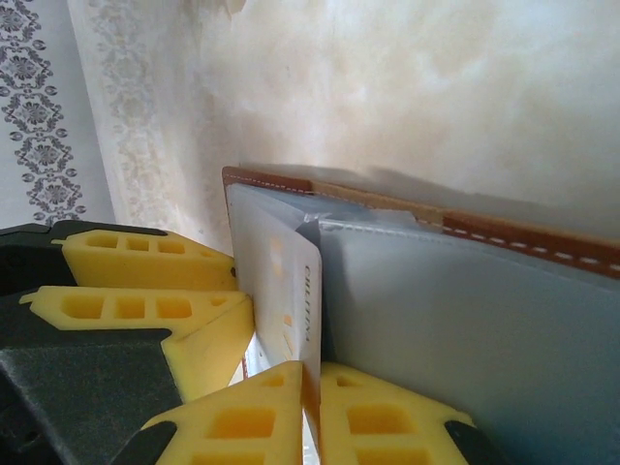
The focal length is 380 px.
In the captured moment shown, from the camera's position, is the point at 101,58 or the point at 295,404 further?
the point at 101,58

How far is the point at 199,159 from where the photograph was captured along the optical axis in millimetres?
178

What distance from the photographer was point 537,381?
5.6 centimetres

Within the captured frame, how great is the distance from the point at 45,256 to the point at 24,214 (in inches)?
21.86

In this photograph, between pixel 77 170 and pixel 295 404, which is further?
pixel 77 170

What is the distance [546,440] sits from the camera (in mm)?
57

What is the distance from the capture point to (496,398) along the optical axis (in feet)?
0.204

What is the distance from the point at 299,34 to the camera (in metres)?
0.092

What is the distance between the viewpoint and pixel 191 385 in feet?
0.340

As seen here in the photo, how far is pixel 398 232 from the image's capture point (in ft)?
0.228

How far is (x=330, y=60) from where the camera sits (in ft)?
0.278

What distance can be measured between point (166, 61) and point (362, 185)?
0.495 ft

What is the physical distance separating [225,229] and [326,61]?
99mm

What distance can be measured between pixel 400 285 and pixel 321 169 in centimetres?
3.9

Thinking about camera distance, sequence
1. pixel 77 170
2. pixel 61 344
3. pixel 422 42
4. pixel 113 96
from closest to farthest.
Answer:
pixel 422 42
pixel 61 344
pixel 113 96
pixel 77 170

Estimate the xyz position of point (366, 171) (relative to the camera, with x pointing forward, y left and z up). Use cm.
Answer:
(8.3, -1.2, 1.4)

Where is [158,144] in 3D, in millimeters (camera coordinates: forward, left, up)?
(240, 96, 58)

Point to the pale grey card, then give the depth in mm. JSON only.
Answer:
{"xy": [301, 291], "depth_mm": 88}
